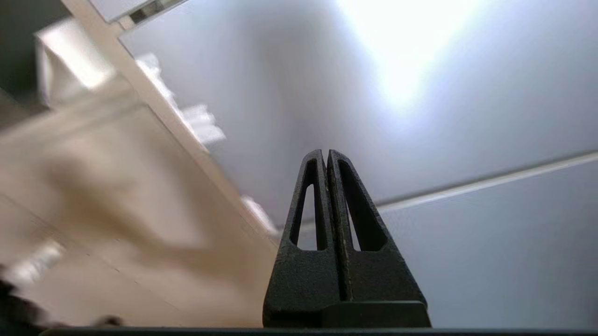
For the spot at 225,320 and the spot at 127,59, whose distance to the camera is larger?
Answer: Of the spot at 225,320 and the spot at 127,59, the one with the larger depth is the spot at 225,320.
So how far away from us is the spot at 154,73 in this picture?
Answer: The depth of the spot at 154,73 is 16.6 inches.
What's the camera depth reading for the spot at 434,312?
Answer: From the viewpoint of this photo, the spot at 434,312 is 28.4 inches away.
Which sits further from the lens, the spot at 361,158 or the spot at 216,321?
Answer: Of the spot at 216,321 and the spot at 361,158, the one farther from the camera is the spot at 216,321.
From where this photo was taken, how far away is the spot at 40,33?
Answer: The distance from the camera to the spot at 40,33 is 17.6 inches.
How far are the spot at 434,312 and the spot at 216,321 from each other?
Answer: The 3D distance between the spot at 434,312 and the spot at 216,321 comes to 25.9 inches.
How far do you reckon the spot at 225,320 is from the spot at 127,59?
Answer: The actual distance between the spot at 225,320 and the spot at 127,59 is close to 33.7 inches.
